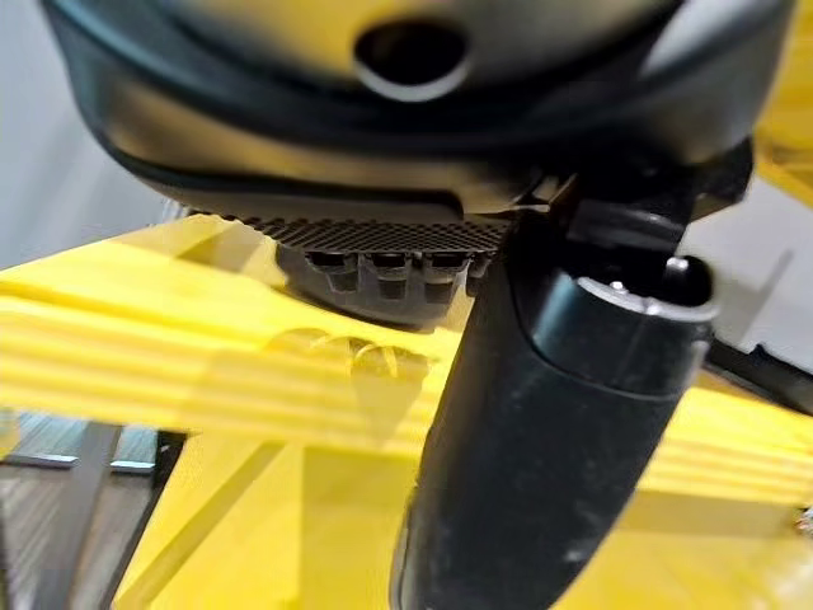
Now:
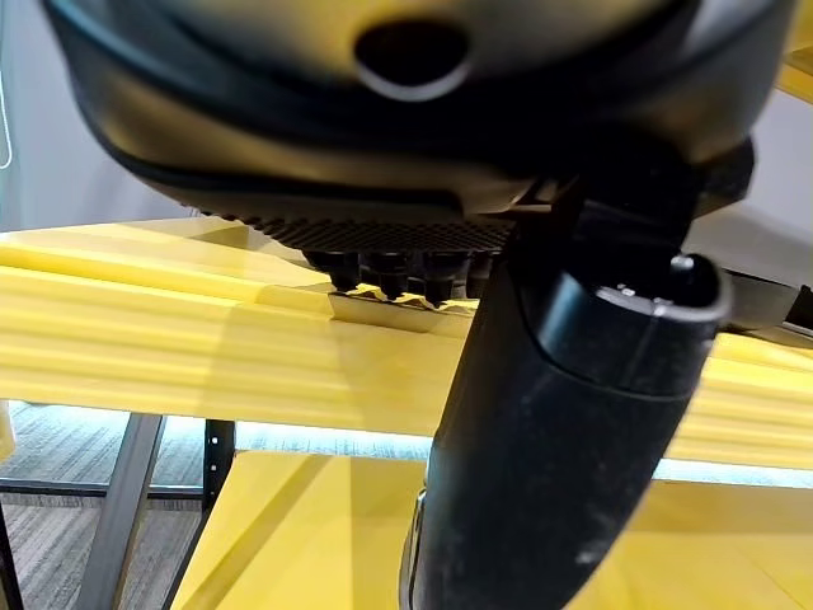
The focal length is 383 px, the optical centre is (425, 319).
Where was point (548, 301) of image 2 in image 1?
on the gripper
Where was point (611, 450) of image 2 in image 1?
on the gripper
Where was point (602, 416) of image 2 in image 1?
on the gripper
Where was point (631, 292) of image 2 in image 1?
on the gripper
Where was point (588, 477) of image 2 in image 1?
on the gripper
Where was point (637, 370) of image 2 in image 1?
on the gripper
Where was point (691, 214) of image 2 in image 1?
on the gripper
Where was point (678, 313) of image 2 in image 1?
on the gripper
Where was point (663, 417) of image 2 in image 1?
on the gripper
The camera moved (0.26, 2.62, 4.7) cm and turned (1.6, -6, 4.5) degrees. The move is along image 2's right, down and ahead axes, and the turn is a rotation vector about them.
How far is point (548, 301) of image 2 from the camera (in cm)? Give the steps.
Same point in image 1: it moves with the camera, so can't triangulate
Depth by eye ≈ 6.0 cm
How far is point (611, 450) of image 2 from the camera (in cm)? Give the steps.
Same point in image 1: it moves with the camera, so can't triangulate
Depth by eye ≈ 6.4 cm
